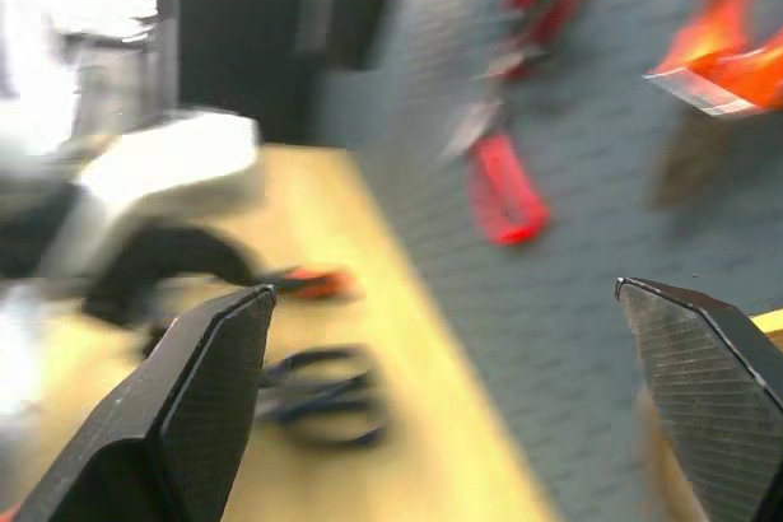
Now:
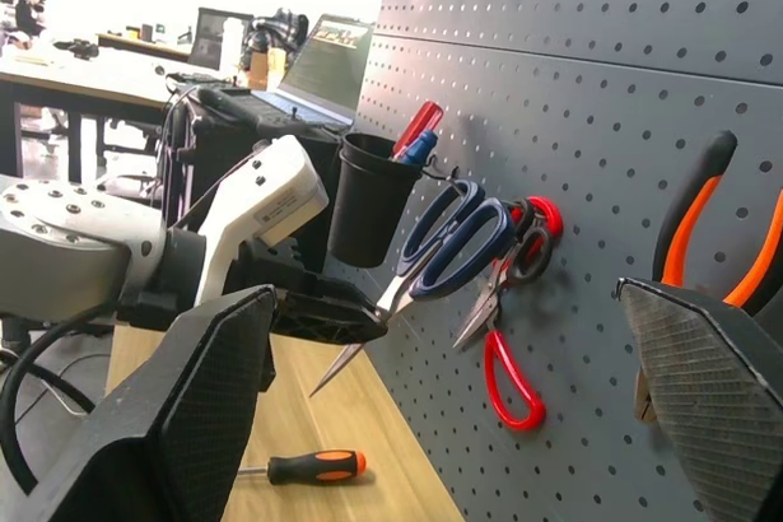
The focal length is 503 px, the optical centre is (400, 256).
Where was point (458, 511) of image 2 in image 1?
[447, 331]
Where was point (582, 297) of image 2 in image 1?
[608, 74]
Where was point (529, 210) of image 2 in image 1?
out of view
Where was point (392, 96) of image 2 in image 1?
out of view
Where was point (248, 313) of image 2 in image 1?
on the gripper
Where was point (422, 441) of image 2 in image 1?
[414, 265]
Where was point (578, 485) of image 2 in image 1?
[577, 294]
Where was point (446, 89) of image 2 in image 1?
out of view
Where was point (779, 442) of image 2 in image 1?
on the gripper
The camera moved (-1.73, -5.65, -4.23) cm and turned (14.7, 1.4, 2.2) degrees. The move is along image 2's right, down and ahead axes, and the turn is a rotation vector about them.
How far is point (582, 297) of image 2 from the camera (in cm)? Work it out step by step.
In image 1: (608, 74)
Lens distortion: small
With the camera's turn undone = (608, 74) rotated by (-14.7, -1.4, -2.2) degrees = (578, 204)
Shift in y = 204 − 297 = -93 px
Pixels from centre = 204 − 256 = -52 px
Depth = (focal length × move down − pixels from centre × move ahead) ÷ shift = (503 × (-5.65) − (-52) × (-4.23)) ÷ (-93) = (-2841.95 − 219.96) ÷ (-93) = -3061.91 ÷ (-93) = 32.9 cm
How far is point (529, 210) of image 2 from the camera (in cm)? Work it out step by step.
In image 1: out of view, so can't triangulate
Depth by eye ≈ 35.7 cm
